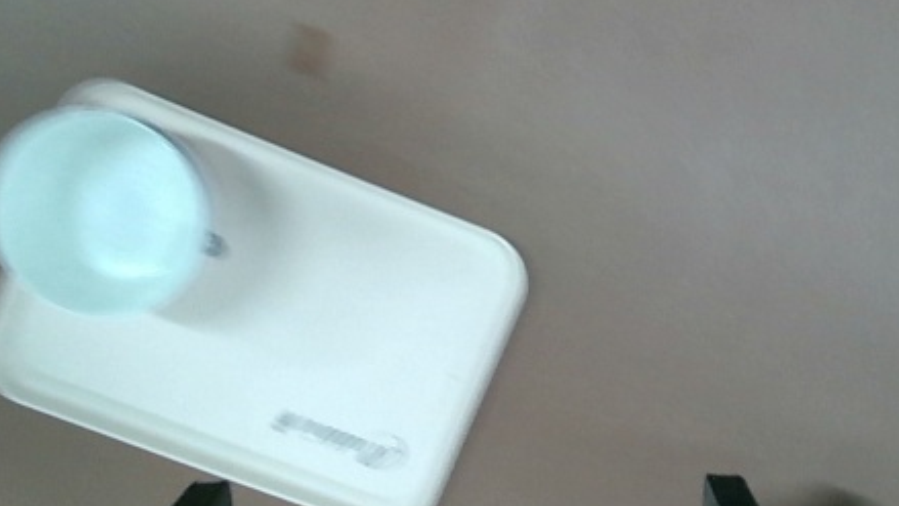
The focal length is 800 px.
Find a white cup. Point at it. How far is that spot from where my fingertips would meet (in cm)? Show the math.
Where the fingertips would meet: at (472, 493), depth ~ 16.4 cm
White cup: at (95, 205), depth ~ 49.0 cm
Ahead = object depth - fingertip depth = 49.0 - 16.4 = 32.6 cm
Right of the fingertips ~ -25.5 cm
Down from the fingertips ~ -5.4 cm
Total distance = sqrt(ahead**2 + right**2 + down**2) = sqrt(32.6**2 + (-25.5)**2 + (-5.4)**2) = 41.7 cm
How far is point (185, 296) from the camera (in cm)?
51.6
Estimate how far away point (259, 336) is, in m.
0.523
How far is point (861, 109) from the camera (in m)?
0.524
